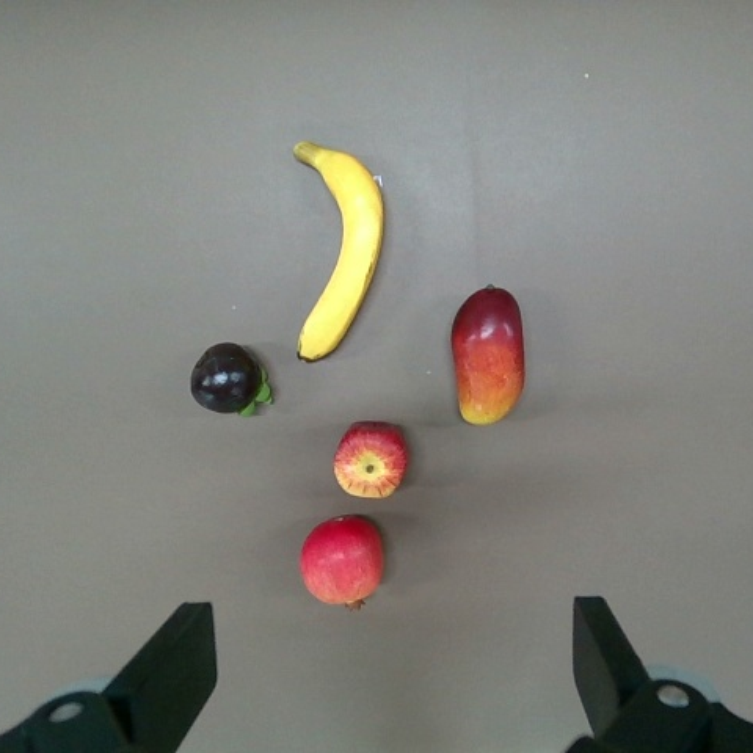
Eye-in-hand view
Give me the side offset to the banana, measured from the fingertips. Give it in m.
0.06m left
Does the hand's line of travel pass the apple near x=371, y=458 at a distance of 0.03m or less?
no
Sideways adjustment for the small dark purple fruit in m?
0.17m left
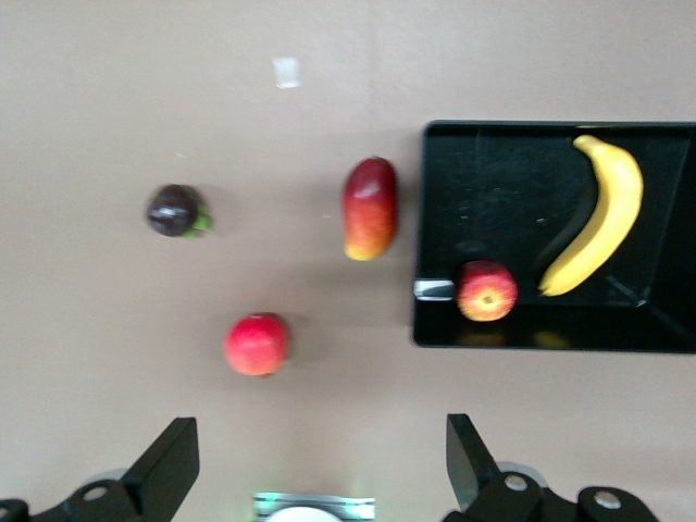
Give me the side offset to the apple near x=486, y=290, measured from the fingertips. Give it in m.
0.16m right
Sideways adjustment for the banana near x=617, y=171 in m?
0.30m right
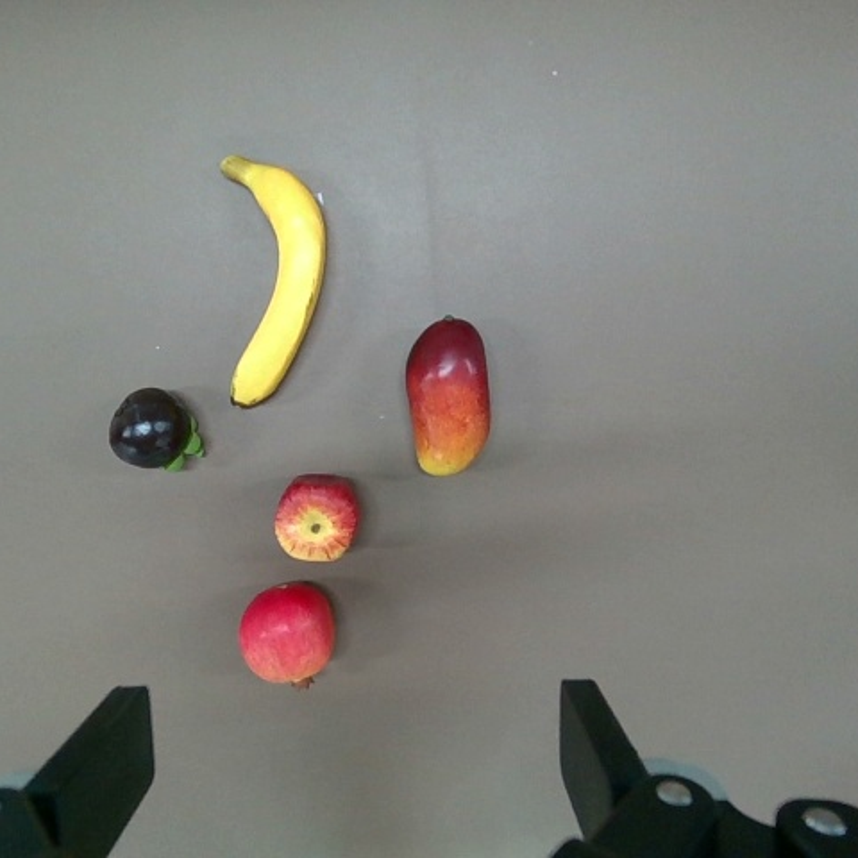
Give me the side offset to the apple near x=317, y=513, measured from the fingertips. Give it in m.
0.06m left
Sideways adjustment for the banana in m?
0.07m left
